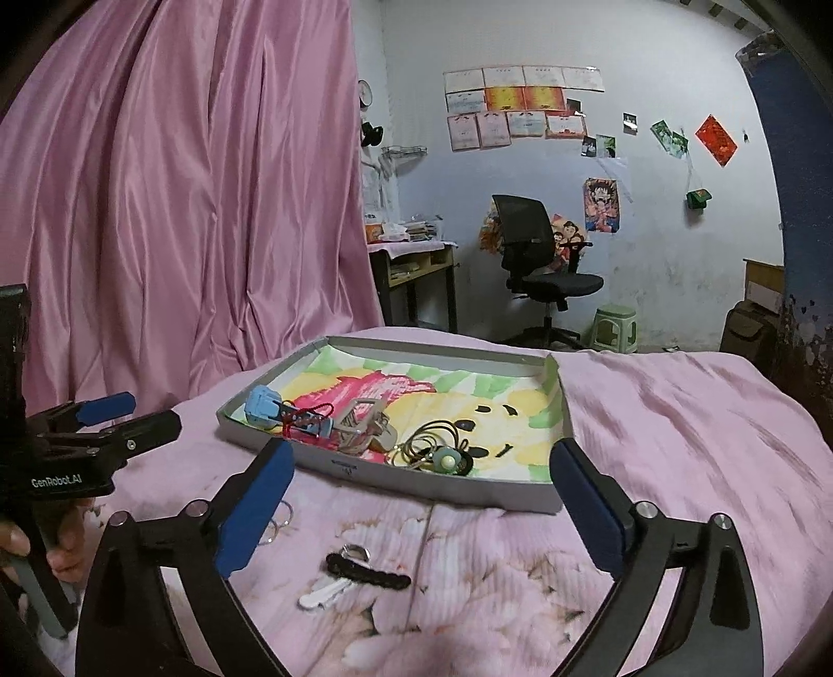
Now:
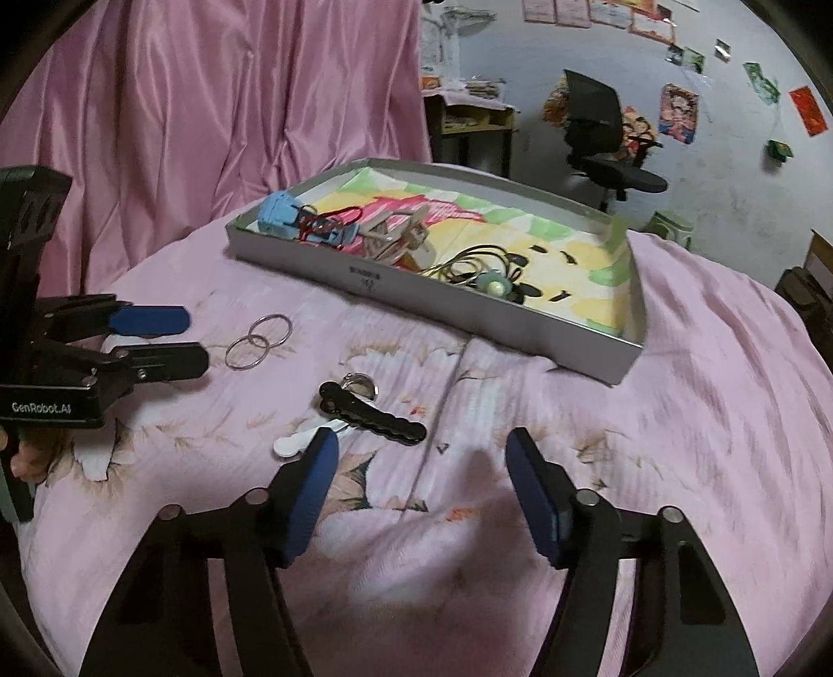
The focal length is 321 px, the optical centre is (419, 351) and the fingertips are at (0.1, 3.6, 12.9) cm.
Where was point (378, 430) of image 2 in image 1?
[375, 583]
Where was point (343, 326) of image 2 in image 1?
[333, 508]
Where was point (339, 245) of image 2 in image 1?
[317, 434]
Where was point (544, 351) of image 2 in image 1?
[494, 503]
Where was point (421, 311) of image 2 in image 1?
[392, 488]
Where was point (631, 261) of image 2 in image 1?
[563, 400]
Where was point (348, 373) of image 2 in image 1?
[344, 544]
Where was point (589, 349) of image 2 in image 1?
[530, 496]
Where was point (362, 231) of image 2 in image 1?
[336, 425]
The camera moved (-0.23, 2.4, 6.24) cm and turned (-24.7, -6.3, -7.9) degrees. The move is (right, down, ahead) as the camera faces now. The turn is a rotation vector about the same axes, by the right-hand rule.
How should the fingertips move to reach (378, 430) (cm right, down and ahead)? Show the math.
In image 1: (375, 583)
Lens distortion: too large to triangulate
Depth ≈ 14.4 cm
Right of the camera = (x − centre x) × depth / focal length = (378 − 419) × 14.4 / 321 = -1.8 cm
Down from the camera = (y − centre y) × depth / focal length = (430 − 351) × 14.4 / 321 = 3.5 cm
From the fingertips = (right, down, depth) − fingertips = (-1.8, 3.5, 14.4) − (0.1, 3.6, 12.9) = (-1.9, -0.1, 1.5) cm
Is that point where the fingertips would close? maybe
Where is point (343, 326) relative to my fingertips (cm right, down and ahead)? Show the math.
In image 1: (333, 508)
Lens distortion: too large to triangulate
Depth ≈ 20.0 cm
Right of the camera = (x − centre x) × depth / focal length = (343 − 419) × 20.0 / 321 = -4.7 cm
Down from the camera = (y − centre y) × depth / focal length = (326 − 351) × 20.0 / 321 = -1.6 cm
From the fingertips = (right, down, depth) − fingertips = (-4.7, -1.6, 20.0) − (0.1, 3.6, 12.9) = (-4.8, -5.2, 7.1) cm
Is that point where the fingertips would close? no
